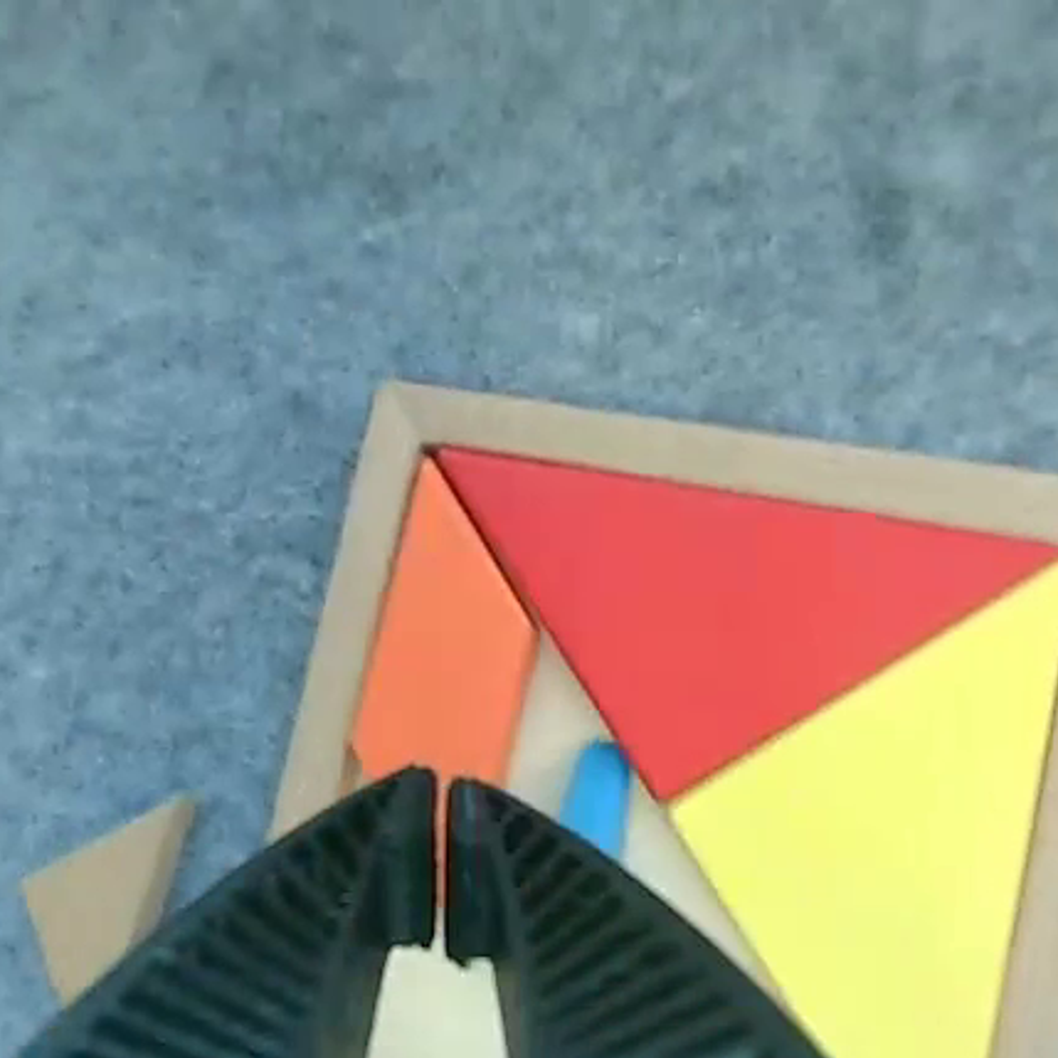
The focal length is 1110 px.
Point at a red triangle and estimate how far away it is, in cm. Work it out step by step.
Pixel: (713, 598)
Edges: (702, 779), (749, 497)
Size in the image = √((749 - 702)² + (779 - 497)²) = 286 px
True size ≈ 4.3 cm
Depth = focal length · true size / size in the image = 1110 · 4.3 / 286 = 16.7 cm
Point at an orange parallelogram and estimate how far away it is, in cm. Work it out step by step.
Pixel: (447, 657)
Edges: (378, 614), (534, 651)
Size in the image = √((534 - 378)² + (651 - 614)²) = 160 px
True size ≈ 2.7 cm
Depth = focal length · true size / size in the image = 1110 · 2.7 / 160 = 18.7 cm
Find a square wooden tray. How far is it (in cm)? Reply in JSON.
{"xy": [753, 459], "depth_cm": 16.8}
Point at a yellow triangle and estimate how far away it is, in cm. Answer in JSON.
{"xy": [876, 852], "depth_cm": 15.5}
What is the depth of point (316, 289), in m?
0.203
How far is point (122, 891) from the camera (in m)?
0.186
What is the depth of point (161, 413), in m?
0.208
